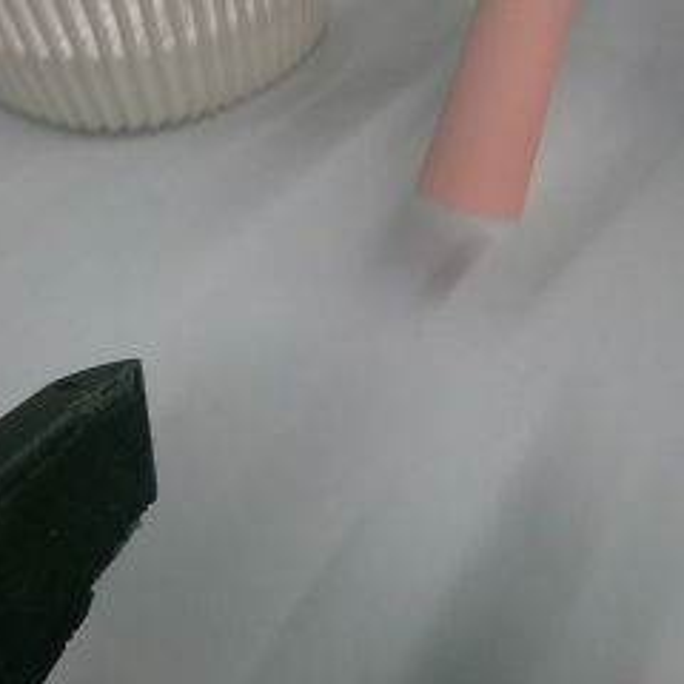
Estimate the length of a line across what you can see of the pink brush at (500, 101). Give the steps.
Physical size ≈ 2.5 cm
Edge pixels: (450, 89), (544, 112)
Size in the image = √((544 - 450)² + (112 - 89)²) = 97 px
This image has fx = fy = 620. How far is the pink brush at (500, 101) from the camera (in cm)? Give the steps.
Distance from the camera = focal length · physical size / size in the image = 620 · 2.5 / 97 = 16.0 cm
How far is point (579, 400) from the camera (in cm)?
17.3
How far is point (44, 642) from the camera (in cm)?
6.4
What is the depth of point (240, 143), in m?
0.229
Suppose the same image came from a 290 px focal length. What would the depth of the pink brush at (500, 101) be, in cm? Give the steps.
Distance from the camera = focal length · physical size / size in the image = 290 · 2.5 / 97 = 7.5 cm
